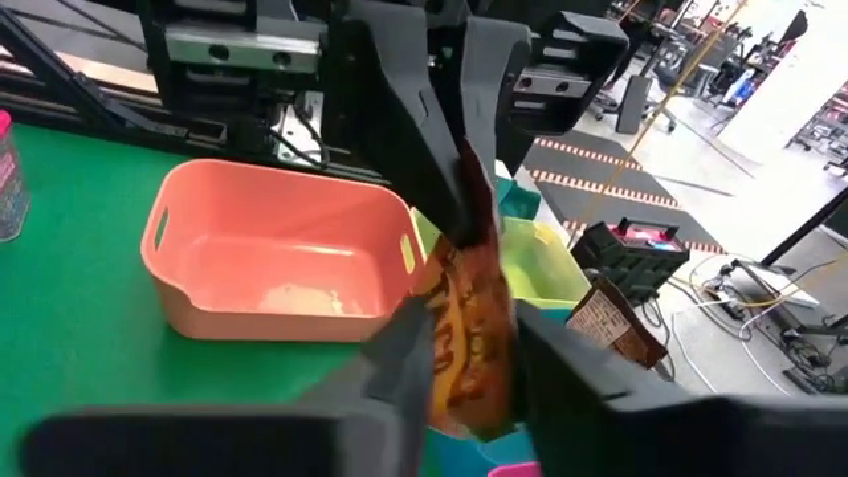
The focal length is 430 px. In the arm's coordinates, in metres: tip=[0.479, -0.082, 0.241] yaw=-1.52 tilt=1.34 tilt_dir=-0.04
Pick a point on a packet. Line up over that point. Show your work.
Packet: pixel (467, 330)
Spot straight below the gripper: (469, 320)
Gap right in the image: about 0.001 m
Gap up in the image: about 0.001 m
Image right, in the arm's axes = (cos(yaw), sin(yaw)) = (cos(-1.52), sin(-1.52)) = (0.051, -0.999)
Image up, in the arm's axes = (-sin(yaw), cos(yaw)) = (0.999, 0.051)
Move = gap right * image right + gap up * image up = 0.001 * (0.051, -0.999) + 0.001 * (0.999, 0.051) = (0.001, -0.001) m
Target = tip + move = (0.479, -0.082) + (0.001, -0.001) = (0.480, -0.083) m
Distance to move = sqrt(0.001^2 + (-0.001)^2) = 0.001 m
Lined up to begin with (within 0.02 m)? 0.001 < 0.02, so yes
